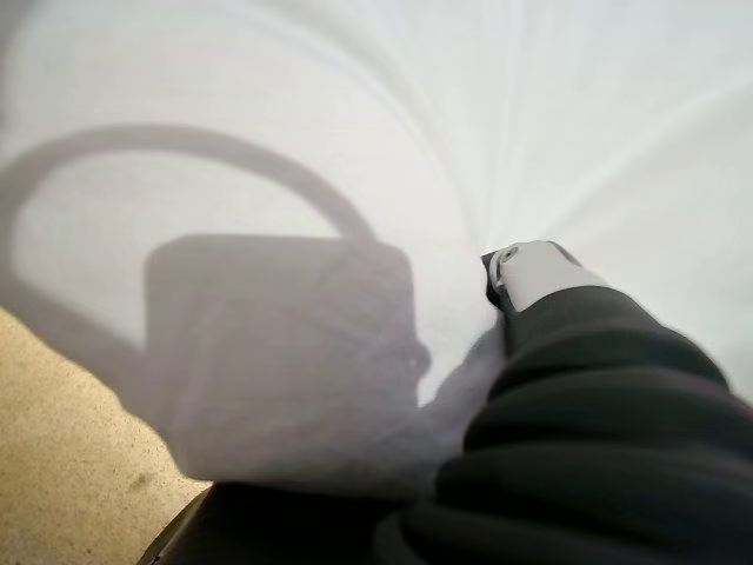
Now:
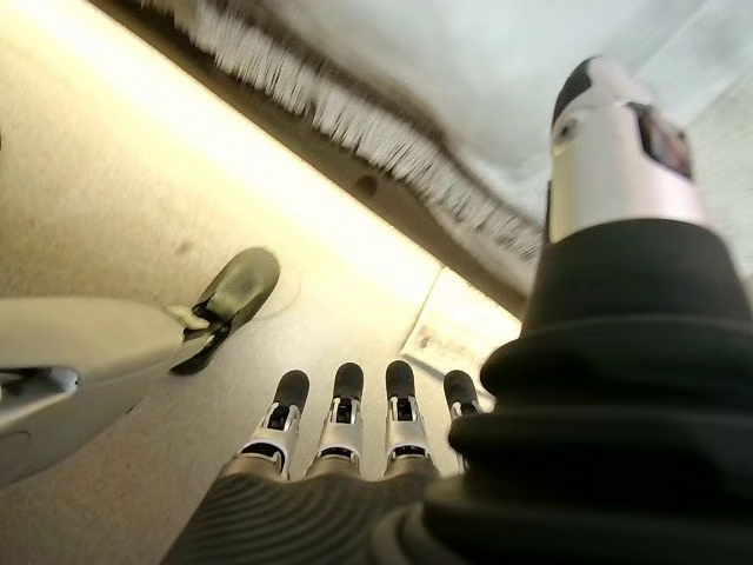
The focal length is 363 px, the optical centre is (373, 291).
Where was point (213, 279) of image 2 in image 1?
[165, 526]
